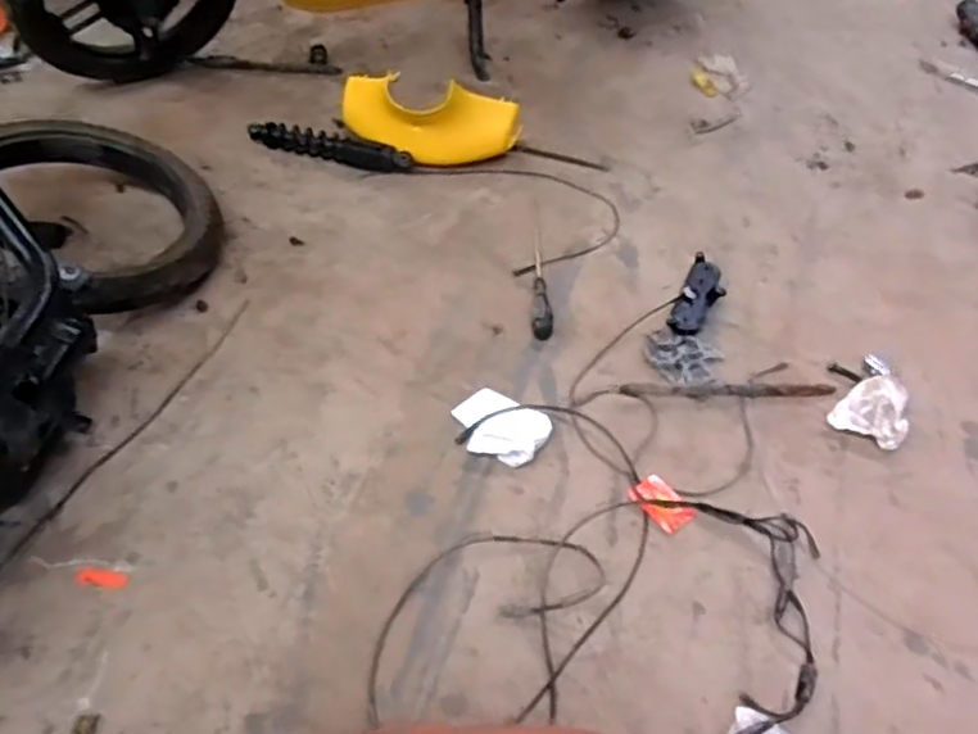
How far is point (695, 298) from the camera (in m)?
1.141
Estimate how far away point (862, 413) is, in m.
1.036
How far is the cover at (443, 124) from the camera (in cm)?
132.7
